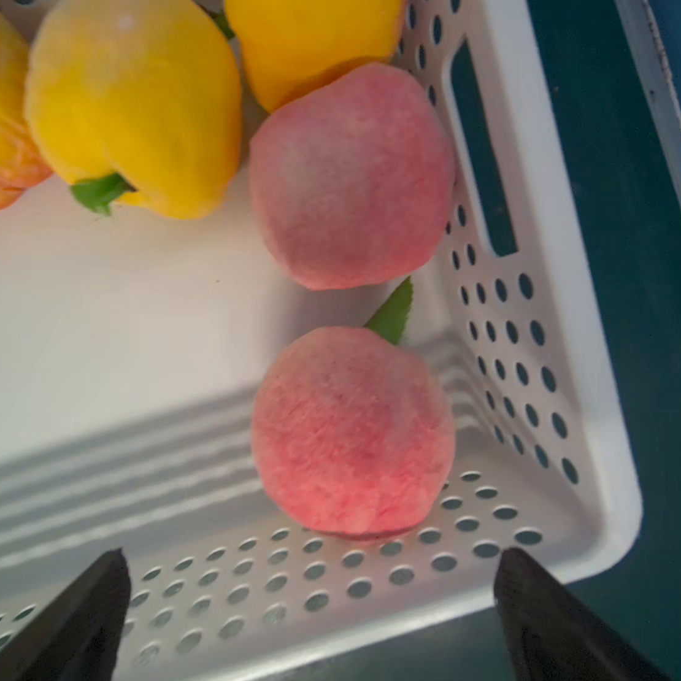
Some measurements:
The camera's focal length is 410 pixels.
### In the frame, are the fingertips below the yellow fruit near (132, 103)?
Yes.

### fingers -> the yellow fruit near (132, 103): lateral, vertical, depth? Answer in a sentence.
The move that takes the tool tip to the yellow fruit near (132, 103), in its own frame, is 58 mm to the left, 94 mm up and 90 mm forward.

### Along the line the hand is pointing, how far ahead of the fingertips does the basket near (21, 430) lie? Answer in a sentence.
The fingertips would come level with the basket after a forward move of 97 mm.

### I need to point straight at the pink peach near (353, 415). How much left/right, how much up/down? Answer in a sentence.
Along its own axes, the gripper should go toward the pink peach near (353, 415) by 14 mm to the right and 8 mm up.

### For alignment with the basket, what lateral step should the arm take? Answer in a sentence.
Lining my fingers up with the basket takes a sideways move of 139 mm to the left.

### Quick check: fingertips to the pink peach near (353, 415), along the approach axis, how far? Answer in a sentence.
The forward offset of the pink peach near (353, 415) from the gripper's fingertips along the gripper's pointing direction is 50 mm.

